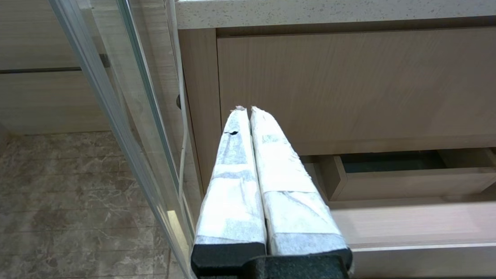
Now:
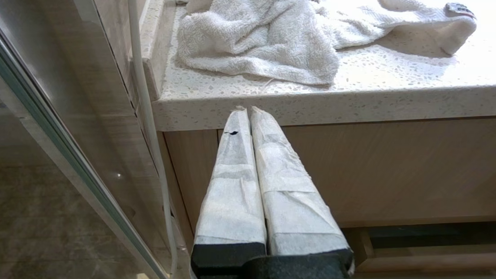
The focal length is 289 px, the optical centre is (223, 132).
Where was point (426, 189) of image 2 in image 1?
[378, 104]
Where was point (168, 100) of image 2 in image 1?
[184, 1]
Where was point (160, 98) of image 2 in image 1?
[179, 0]
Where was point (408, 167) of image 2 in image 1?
[359, 79]
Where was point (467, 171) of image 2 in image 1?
[405, 85]
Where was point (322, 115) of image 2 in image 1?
[286, 16]
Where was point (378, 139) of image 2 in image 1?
[332, 49]
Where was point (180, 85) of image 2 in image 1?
out of view
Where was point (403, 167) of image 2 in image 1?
[355, 79]
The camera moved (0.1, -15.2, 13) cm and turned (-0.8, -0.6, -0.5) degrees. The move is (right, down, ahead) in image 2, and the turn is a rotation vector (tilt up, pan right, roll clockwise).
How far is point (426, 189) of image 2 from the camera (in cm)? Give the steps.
Same point in image 1: (378, 104)
Lens distortion: small
With the camera's turn undone = (378, 104) rotated by (0.8, 0.6, 0.5) degrees = (382, 101)
Shift in y = 101 − 189 = -88 px
Pixels from centre = 101 − 132 = -31 px
Depth = (focal length × move down − pixels from centre × move ahead) / shift = (289 × (-15.2) − (-31) × 13) / (-88) = (-4392.8 − (-403)) / (-88) = -3989.8 / (-88) = 45.3 cm
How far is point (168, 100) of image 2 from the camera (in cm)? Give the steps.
Same point in image 1: (184, 1)
Lens distortion: small
With the camera's turn undone = (184, 1) rotated by (0.8, 0.6, 0.5) degrees = (188, -4)
Shift in y = -4 − 100 = -104 px
Pixels from centre = -4 − 132 = -136 px
Depth = (focal length × move down − pixels from centre × move ahead) / shift = (289 × (-15.2) − (-136) × 13) / (-104) = (-4392.8 − (-1768)) / (-104) = -2624.8 / (-104) = 25.2 cm
